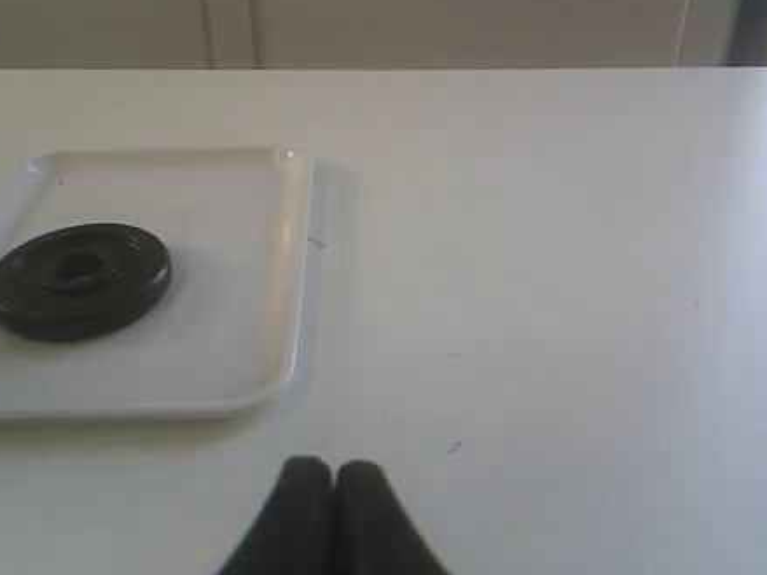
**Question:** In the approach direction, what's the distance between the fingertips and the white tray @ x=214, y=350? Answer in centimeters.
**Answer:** 26.1 cm

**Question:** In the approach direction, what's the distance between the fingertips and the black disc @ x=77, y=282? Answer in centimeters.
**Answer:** 29.4 cm

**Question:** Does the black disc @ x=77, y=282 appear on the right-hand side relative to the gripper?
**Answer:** no

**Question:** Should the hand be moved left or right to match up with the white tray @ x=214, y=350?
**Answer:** left

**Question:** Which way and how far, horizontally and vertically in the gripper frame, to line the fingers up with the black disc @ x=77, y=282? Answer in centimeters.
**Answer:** left: 12.1 cm; down: 7.3 cm

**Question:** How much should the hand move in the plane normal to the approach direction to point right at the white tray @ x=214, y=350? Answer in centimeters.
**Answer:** left: 5.2 cm; down: 9.4 cm

